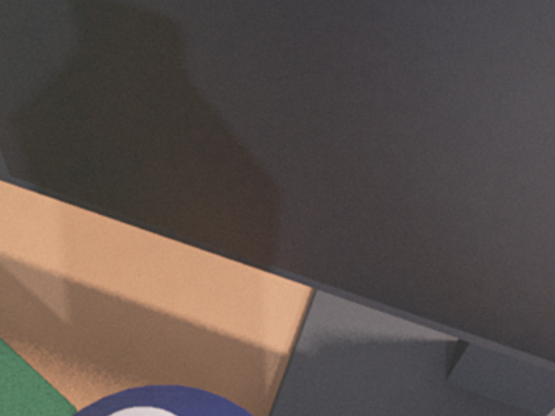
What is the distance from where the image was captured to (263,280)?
60.1 centimetres

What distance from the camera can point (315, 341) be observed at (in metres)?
0.577

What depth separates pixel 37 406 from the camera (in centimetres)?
53.4

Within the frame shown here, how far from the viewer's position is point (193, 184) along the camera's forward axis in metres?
0.441

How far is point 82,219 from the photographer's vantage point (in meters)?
0.613

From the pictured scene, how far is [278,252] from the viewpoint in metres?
0.472

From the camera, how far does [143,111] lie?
1.316ft

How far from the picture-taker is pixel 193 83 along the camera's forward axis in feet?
1.218
